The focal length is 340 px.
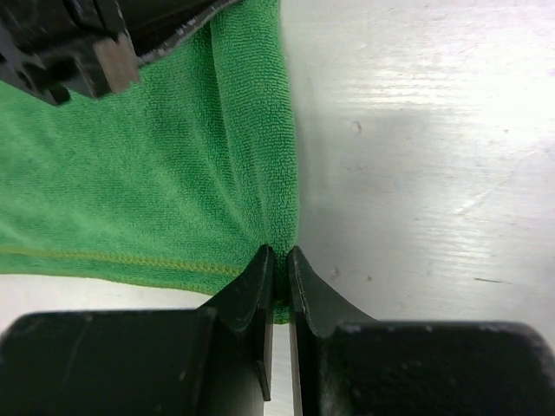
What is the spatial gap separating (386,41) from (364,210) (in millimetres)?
68

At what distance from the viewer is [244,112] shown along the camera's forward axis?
13.5 centimetres

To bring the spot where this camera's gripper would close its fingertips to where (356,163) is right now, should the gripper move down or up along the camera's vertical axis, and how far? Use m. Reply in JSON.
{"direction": "up", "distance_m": 0.039}

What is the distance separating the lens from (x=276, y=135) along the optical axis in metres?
0.13

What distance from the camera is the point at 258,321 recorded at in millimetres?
75

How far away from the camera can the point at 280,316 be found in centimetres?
14.0

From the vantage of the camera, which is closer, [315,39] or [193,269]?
[315,39]

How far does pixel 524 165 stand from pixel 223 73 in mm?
121

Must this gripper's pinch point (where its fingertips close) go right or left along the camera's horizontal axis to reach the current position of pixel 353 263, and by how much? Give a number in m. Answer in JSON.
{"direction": "right", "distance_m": 0.033}

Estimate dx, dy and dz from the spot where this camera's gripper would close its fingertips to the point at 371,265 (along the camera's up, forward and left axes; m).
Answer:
(-0.005, 0.003, -0.040)

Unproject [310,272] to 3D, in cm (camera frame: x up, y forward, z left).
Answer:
(-1.9, 11.1, -0.8)

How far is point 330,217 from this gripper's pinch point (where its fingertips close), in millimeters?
27

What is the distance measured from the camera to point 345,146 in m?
0.14

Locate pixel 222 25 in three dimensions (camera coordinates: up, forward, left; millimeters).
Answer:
(73, 132, 24)

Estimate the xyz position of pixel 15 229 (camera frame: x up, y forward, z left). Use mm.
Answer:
(-9, 202, 162)

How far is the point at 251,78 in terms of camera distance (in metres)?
0.13

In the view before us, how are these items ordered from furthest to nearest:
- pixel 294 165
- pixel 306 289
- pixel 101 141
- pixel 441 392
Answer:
pixel 101 141 → pixel 294 165 → pixel 306 289 → pixel 441 392

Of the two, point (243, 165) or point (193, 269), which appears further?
point (193, 269)

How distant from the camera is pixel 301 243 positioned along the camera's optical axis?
0.522 feet

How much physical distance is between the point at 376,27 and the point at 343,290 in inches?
4.40

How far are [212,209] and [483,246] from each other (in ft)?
0.38

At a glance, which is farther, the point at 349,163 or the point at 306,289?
the point at 349,163

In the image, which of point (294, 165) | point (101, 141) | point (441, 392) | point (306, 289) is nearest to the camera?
point (441, 392)

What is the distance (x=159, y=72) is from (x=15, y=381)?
0.14 meters

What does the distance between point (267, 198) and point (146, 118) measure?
0.07m

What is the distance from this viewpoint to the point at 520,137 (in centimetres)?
12.6

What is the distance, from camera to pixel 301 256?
0.424 feet
